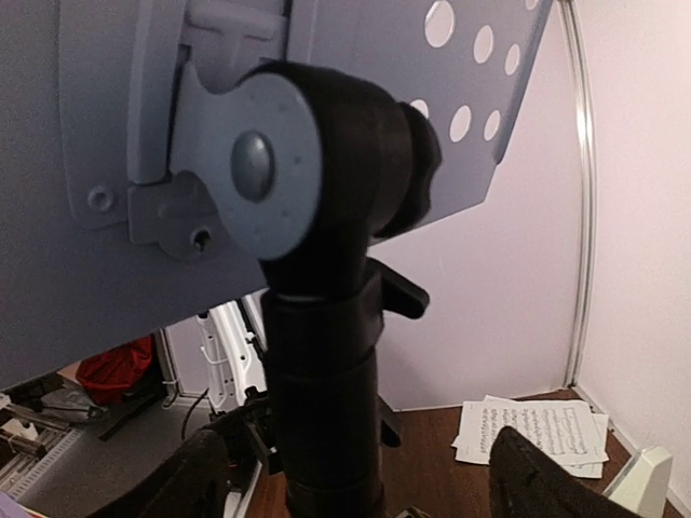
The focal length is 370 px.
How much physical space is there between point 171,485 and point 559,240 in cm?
84.8

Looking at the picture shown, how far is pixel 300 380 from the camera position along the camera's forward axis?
71mm

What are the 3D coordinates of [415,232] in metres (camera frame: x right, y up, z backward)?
(0.130, 0.049, -0.737)

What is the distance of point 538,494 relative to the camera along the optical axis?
0.061 metres

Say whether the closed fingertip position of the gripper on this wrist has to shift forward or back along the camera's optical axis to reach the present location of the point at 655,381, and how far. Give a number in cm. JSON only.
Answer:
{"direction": "forward", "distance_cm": 38.9}

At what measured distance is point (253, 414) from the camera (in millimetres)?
320

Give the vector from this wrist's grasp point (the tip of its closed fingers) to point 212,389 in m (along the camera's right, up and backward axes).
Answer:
(-0.228, -0.161, -0.450)

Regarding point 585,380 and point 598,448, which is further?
point 585,380

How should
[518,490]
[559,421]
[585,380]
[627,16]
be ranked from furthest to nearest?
[585,380] > [559,421] > [627,16] > [518,490]

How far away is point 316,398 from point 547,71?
85.8 cm

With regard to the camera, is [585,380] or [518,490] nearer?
[518,490]

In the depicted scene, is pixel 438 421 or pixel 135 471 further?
pixel 438 421

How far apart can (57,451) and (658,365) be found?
123.3 cm

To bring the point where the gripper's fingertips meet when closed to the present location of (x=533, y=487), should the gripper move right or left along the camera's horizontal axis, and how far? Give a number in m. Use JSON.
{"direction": "right", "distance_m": 0.039}

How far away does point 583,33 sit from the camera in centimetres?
60.6

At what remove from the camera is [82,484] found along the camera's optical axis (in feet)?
1.575

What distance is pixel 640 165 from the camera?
52.5cm

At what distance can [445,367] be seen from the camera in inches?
31.29

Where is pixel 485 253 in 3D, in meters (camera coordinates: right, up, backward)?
(0.285, 0.008, -0.743)

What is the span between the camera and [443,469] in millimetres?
566

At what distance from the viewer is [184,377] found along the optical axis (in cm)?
83.3

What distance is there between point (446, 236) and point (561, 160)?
1.057ft

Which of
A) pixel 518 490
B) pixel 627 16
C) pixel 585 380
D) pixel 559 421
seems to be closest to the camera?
pixel 518 490

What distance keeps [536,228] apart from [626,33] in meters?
0.467

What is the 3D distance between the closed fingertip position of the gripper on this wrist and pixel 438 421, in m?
0.711

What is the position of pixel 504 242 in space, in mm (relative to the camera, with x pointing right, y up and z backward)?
(329, 31, -738)

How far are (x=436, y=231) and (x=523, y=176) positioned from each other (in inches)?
8.91
